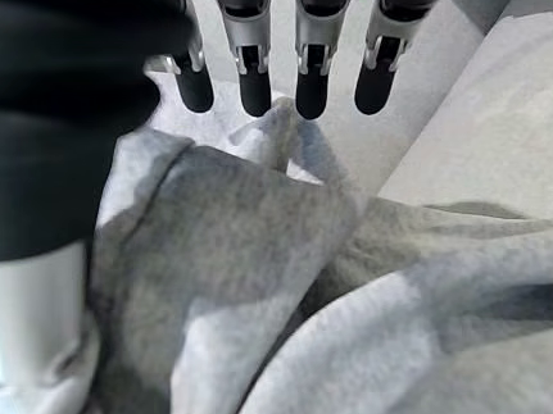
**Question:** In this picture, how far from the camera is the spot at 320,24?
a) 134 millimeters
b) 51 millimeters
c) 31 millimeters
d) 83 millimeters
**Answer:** a

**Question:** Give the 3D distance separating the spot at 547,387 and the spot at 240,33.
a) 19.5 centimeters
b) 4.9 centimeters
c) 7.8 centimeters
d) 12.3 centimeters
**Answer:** d

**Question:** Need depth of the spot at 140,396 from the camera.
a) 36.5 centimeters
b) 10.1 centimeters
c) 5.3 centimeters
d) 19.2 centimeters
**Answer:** b

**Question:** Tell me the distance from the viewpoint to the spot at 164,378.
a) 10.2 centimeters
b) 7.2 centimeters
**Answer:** a

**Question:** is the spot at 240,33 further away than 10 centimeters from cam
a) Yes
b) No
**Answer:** a

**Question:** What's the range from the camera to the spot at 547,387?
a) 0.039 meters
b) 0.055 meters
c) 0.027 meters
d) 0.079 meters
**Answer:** d

